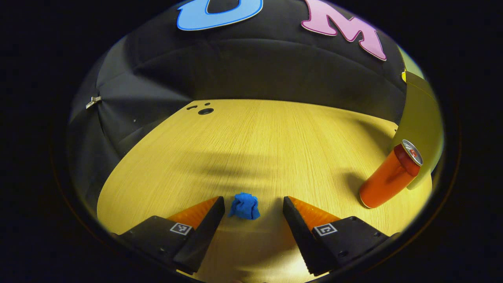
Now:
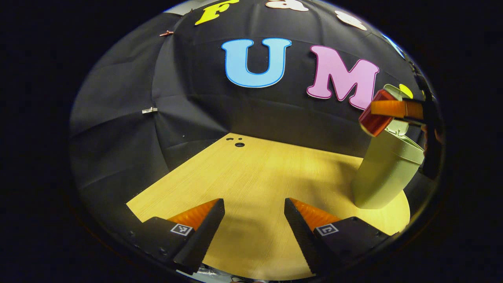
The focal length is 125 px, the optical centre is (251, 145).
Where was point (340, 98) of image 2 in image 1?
[349, 38]
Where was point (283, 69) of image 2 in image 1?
[261, 1]
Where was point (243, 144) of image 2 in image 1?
[212, 110]
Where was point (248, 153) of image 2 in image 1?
[221, 120]
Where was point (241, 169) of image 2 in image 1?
[211, 155]
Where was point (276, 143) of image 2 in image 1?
[264, 103]
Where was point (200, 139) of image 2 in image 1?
[156, 121]
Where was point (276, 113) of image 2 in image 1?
[258, 56]
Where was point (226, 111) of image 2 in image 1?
[181, 70]
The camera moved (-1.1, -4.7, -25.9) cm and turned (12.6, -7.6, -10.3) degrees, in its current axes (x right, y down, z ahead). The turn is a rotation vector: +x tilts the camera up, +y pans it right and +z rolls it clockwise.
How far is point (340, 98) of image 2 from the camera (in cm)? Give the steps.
Match in image 1: (349, 38)
Lens distortion: too large to triangulate
Depth by eye ≈ 42.5 cm
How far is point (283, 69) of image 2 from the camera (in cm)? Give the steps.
Match in image 1: (261, 1)
Lens distortion: too large to triangulate
Depth by eye ≈ 45.0 cm
